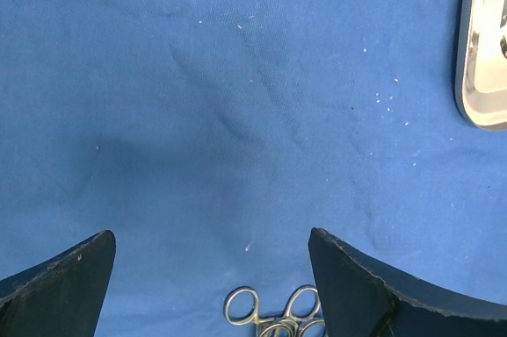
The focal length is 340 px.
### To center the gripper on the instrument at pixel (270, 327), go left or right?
right

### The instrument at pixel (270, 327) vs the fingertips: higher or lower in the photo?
lower

